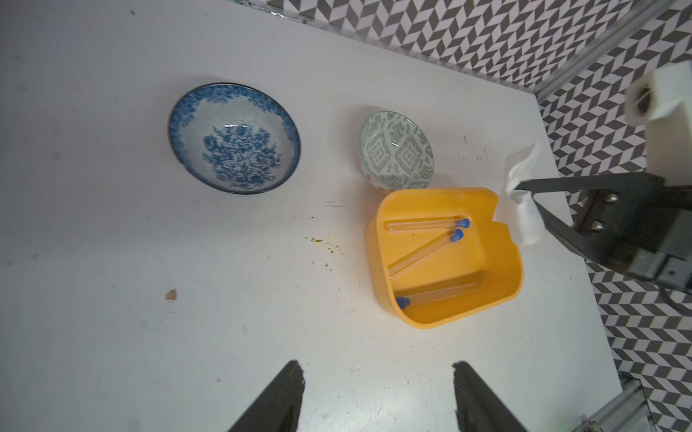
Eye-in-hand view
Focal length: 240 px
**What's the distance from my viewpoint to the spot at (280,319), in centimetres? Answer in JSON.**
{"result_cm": 28.4}

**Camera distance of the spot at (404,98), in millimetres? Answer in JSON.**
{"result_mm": 459}

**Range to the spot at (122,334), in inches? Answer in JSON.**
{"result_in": 8.9}

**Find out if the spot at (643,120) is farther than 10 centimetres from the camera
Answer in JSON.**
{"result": true}

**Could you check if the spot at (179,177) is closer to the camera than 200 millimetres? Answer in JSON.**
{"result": false}

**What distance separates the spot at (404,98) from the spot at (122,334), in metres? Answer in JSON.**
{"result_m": 0.505}

